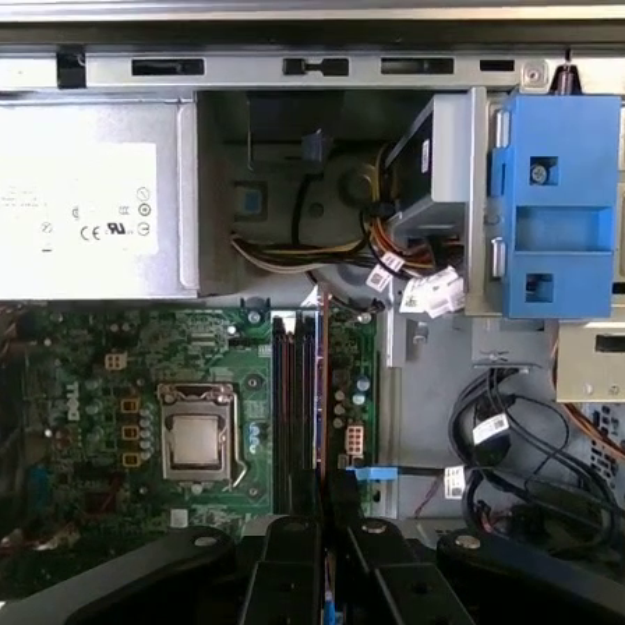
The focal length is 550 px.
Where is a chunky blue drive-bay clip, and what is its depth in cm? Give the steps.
Pixel: (553, 204)
Edges: (550, 317), (556, 95)
Size in pixels = √((556 − 550)² + (317 − 95)²) = 222 px
Physical size ≈ 8.1 cm
Depth = focal length × physical size / size in pixels = 550 × 8.1 / 222 = 20.1 cm
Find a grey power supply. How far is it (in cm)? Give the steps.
Pixel: (27, 196)
Edges: (57, 103), (57, 299)
Size in pixels = 299 − 103 = 196 px
Physical size ≈ 7.6 cm
Depth = focal length × physical size / size in pixels = 550 × 7.6 / 196 = 21.3 cm
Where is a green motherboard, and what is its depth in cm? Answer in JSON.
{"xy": [140, 363], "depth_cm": 36.7}
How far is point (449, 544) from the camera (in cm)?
11.0
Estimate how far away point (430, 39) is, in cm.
19.7
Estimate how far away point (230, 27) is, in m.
0.196
